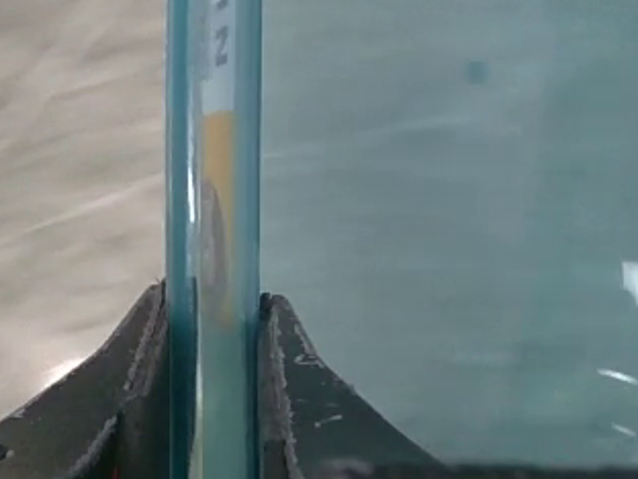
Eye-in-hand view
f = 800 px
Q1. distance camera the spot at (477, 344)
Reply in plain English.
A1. The spot at (477, 344) lies at roughly 39.0 centimetres from the camera.

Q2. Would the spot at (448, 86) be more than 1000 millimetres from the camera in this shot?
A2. No

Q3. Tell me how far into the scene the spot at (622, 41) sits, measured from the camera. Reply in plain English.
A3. In this image, the depth of the spot at (622, 41) is roughly 44.2 centimetres.

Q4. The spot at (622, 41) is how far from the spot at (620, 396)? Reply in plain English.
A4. The distance separating the spot at (620, 396) and the spot at (622, 41) is roughly 19.0 centimetres.

